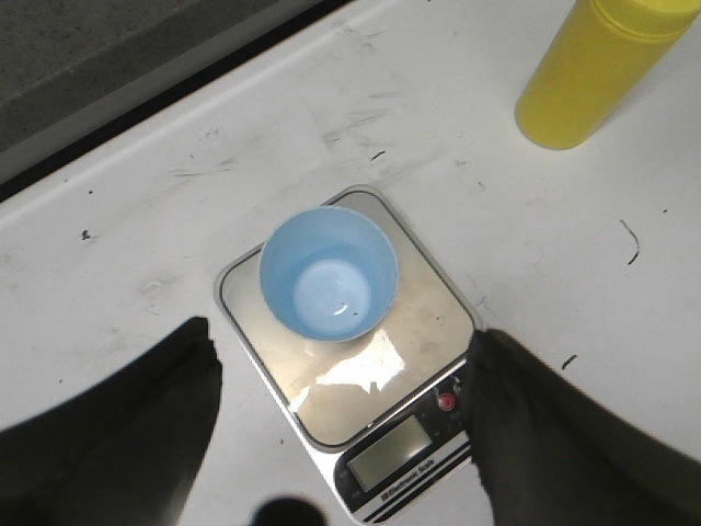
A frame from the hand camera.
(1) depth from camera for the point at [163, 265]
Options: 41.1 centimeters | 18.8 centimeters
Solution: 41.1 centimeters
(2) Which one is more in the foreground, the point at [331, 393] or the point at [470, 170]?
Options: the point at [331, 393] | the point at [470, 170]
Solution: the point at [331, 393]
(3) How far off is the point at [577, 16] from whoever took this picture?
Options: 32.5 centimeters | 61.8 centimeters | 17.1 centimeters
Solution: 32.5 centimeters
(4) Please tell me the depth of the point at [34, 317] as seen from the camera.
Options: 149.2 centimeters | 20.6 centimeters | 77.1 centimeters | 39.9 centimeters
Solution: 39.9 centimeters
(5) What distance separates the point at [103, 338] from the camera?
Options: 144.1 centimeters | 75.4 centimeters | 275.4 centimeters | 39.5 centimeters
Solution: 39.5 centimeters
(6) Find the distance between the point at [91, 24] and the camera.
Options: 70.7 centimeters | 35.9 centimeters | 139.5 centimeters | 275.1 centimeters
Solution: 35.9 centimeters
